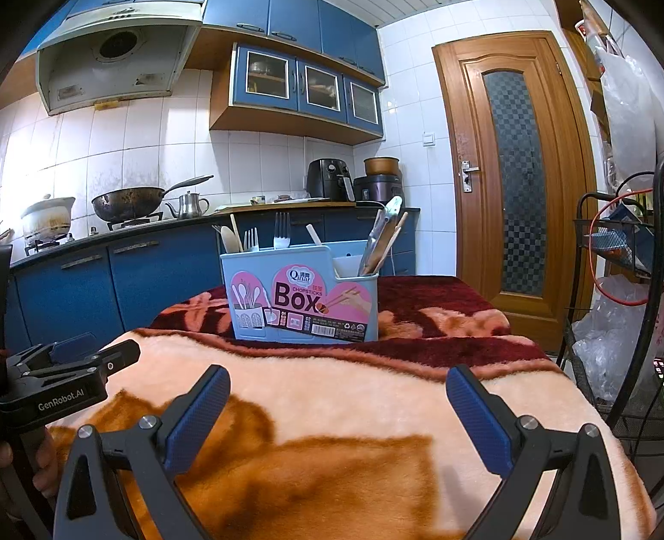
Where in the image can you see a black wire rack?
(628, 294)

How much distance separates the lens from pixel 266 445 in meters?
0.141

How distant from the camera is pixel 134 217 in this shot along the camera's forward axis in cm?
77.4

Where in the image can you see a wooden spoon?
[230,240]

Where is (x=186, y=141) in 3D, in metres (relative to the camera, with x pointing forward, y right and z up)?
(1.107, -0.755, 0.686)

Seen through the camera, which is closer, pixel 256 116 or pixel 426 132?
pixel 256 116

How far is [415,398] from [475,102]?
62.08 inches

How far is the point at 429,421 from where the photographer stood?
0.152 meters

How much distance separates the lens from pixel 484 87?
1.029 m

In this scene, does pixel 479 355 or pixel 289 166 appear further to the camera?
pixel 289 166

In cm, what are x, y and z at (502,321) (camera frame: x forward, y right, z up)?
(30.4, 23.6, -6.7)

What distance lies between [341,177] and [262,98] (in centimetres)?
60.2

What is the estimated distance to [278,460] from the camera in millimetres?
128

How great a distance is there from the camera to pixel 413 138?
1.519m

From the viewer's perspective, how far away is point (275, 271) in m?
0.290

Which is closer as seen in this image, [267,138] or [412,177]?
[267,138]

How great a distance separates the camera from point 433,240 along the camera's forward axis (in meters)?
1.572

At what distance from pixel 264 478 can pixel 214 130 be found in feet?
5.025

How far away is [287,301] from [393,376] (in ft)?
0.471
